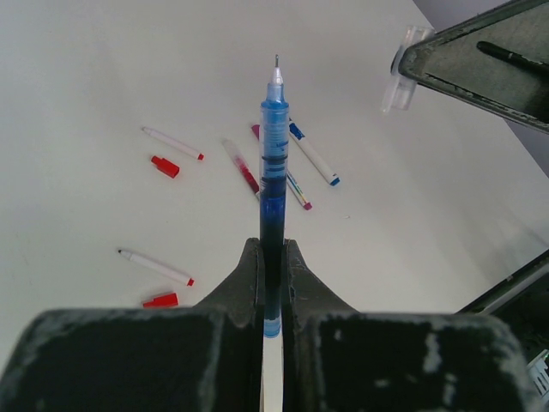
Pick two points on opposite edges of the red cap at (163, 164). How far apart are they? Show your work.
Real span: about 3.7 cm
Edge pixels: (152, 157), (178, 174)
Span in pixels = sqrt((178 - 152)^2 + (174 - 157)^2) = 31 px
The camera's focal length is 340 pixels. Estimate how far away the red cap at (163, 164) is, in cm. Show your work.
Distance = focal length * real span / span in pixels = 340 * 3.7 / 31 = 40.6 cm
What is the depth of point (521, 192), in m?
0.585
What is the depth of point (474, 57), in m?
0.155
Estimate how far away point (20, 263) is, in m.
0.326
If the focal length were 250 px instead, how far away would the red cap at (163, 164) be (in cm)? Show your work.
Distance = focal length * real span / span in pixels = 250 * 3.7 / 31 = 29.8 cm
